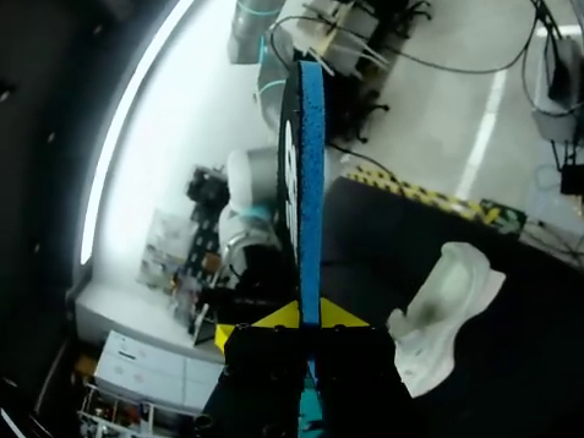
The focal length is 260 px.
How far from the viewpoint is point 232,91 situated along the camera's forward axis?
2.703m

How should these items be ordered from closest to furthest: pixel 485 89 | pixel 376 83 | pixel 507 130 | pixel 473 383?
1. pixel 473 383
2. pixel 507 130
3. pixel 485 89
4. pixel 376 83

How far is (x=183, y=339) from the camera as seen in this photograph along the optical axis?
121.87 inches

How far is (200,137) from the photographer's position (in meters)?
2.760

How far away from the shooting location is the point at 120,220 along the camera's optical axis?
9.323ft

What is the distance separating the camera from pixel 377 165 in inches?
82.62

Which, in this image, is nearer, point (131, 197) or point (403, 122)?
point (403, 122)

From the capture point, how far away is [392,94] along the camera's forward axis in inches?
85.81

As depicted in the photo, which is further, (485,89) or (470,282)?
(485,89)

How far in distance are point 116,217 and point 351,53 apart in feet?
12.148

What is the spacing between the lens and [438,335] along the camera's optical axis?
11.53 inches

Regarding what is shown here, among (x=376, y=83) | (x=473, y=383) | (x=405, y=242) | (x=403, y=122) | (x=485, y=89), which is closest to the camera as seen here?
(x=473, y=383)

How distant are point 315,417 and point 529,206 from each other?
1157 mm

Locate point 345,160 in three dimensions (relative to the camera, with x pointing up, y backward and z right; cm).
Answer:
(59.8, -257.8, 55.2)

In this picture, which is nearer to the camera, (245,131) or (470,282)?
(470,282)

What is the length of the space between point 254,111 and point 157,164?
131.5 cm

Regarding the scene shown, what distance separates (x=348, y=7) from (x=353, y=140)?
1638 millimetres

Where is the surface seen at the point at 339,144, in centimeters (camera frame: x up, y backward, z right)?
(84.2, -282.5, 53.8)

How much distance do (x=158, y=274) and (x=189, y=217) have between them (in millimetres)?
1054

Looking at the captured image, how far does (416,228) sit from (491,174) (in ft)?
3.109

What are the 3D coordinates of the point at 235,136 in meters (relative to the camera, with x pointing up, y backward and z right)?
(0.952, -2.865, -0.669)

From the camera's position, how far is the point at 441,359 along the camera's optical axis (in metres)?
0.313

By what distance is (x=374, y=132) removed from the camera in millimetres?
2286
